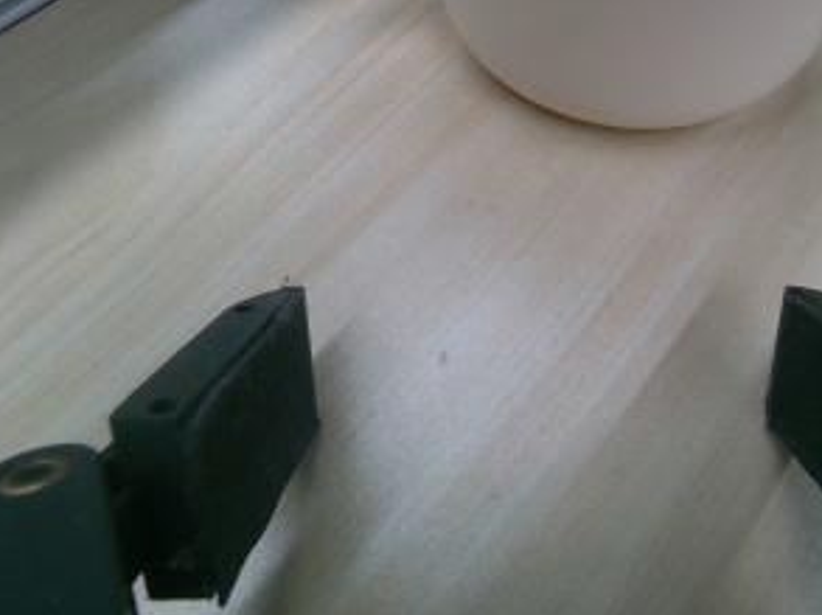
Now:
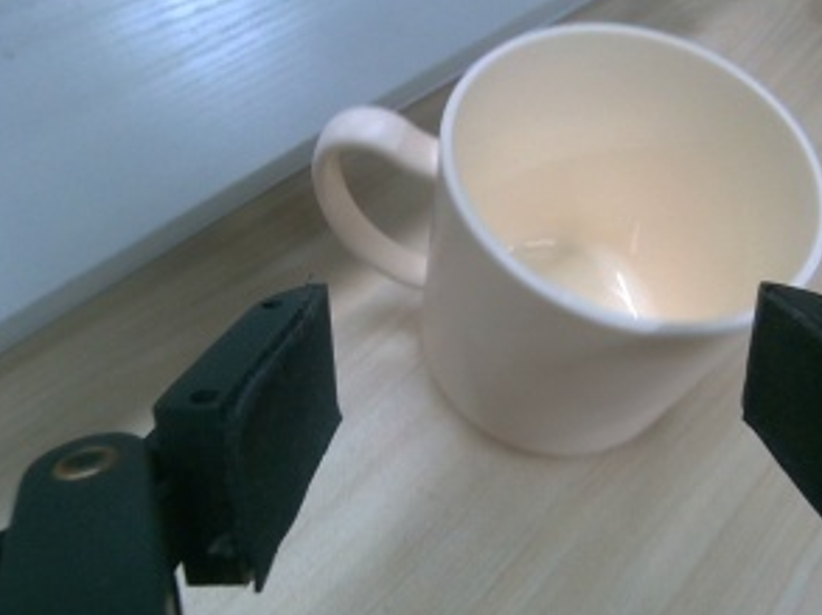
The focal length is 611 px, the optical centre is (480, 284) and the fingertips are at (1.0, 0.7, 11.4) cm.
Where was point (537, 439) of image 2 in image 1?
[637, 113]
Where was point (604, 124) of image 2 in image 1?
out of view
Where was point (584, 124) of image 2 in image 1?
out of view
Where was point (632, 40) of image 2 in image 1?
out of view
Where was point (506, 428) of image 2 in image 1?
[588, 107]
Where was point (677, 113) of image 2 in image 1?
out of view
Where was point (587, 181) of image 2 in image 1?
out of view
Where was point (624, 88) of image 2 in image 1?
out of view
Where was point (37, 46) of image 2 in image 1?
out of view
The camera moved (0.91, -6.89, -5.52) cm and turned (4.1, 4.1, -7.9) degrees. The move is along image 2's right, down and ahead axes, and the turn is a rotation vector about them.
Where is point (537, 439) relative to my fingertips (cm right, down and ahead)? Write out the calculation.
In image 1: (637, 113)
Lens distortion: small
With the camera's turn undone = (637, 113) rotated by (-4.1, -4.1, 7.9) degrees = (607, 181)
Disparity in y = 181 - 439 = -258 px
Pixels from centre = 181 - 284 = -103 px
Depth = (focal length · move down - pixels from centre · move ahead) / disparity = (611 · (-6.89) - (-103) · (-5.52)) / (-258) = (-4209.79 - 568.56) / (-258) = -4778.35 / (-258) = 18.5 cm
Right of the camera = (x - centre x) · depth / focal length = (537 - 480) · 18.5 / 611 = 1.7 cm
Down from the camera = (y - centre y) · depth / focal length = (439 - 284) · 18.5 / 611 = 4.7 cm
Offset = (right, down, depth) - fingertips = (1.7, 4.7, 18.5) - (1.0, 0.7, 11.4) = (0.7, 4.0, 7.1) cm
Between the fingers? no
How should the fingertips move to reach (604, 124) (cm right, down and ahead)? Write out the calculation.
In image 1: out of view, so can't triangulate
Estimated depth ≈ 17.8 cm
Right of the camera = (x - centre x) · depth / focal length = (604 - 480) · 17.8 / 611 = 3.6 cm
Down from the camera = (y - centre y) · depth / focal length = (124 - 284) · 17.8 / 611 = -4.7 cm
Offset = (right, down, depth) - fingertips = (3.6, -4.7, 17.8) - (1.0, 0.7, 11.4) = (2.6, -5.4, 6.4) cm
Between the fingers? no
